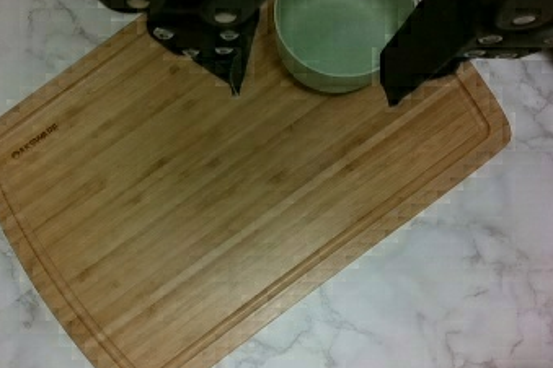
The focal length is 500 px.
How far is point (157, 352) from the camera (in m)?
0.43
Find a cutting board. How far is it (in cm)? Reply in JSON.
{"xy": [230, 215], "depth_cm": 44.5}
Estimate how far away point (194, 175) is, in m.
0.45
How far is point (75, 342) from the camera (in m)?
0.43
